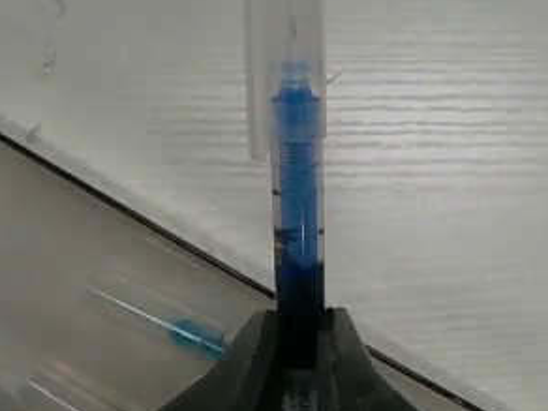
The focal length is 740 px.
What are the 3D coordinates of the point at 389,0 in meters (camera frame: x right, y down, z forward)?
(0.037, -0.066, 0.240)

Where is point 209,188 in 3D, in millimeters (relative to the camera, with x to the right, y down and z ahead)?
(-20, -5, 240)

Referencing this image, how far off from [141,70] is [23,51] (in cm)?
3.9

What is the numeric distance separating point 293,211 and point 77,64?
0.129 m

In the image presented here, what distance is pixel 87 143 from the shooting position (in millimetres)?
243

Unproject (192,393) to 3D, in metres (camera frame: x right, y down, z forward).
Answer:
(-0.011, 0.025, 0.100)

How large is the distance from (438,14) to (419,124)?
0.037 m

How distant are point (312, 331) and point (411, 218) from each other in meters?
0.113

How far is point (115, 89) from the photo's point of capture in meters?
0.243

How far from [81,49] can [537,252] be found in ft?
0.527

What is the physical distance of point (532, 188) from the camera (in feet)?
0.768

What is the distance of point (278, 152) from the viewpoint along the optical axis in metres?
0.145

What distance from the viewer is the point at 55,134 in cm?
24.4

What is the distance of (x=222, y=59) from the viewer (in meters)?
0.242

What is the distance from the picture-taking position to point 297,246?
144 mm

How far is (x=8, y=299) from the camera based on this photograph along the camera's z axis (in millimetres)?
242

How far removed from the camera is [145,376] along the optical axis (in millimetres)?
239

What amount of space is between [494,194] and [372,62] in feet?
0.189
